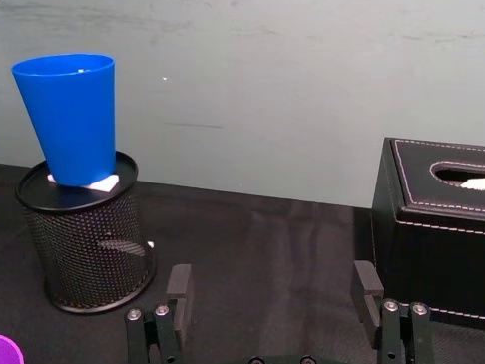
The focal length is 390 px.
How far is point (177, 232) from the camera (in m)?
0.384
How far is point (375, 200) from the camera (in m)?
0.382
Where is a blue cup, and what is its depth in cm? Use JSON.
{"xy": [72, 118], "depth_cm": 24.4}
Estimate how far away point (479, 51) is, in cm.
61.9
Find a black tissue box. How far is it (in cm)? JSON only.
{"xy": [472, 238], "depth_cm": 25.6}
